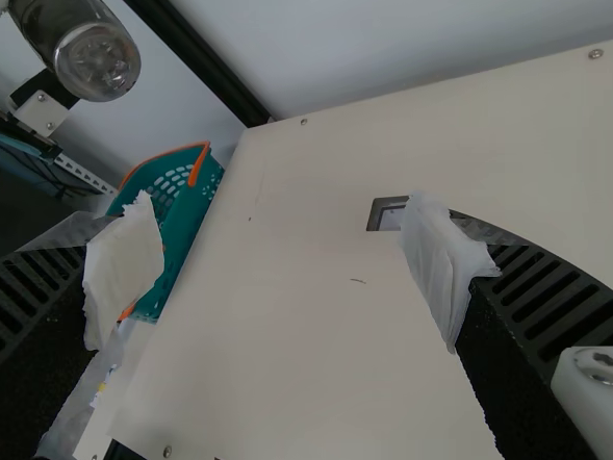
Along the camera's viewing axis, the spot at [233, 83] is 78 cm out.
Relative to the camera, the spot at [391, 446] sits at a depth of 39 cm.
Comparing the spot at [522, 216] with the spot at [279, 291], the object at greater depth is the spot at [279, 291].
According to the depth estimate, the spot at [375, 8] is 57 cm from the camera.
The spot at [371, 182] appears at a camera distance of 57 cm.
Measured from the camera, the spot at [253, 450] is 48 cm away.
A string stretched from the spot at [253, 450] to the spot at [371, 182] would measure 37 cm.
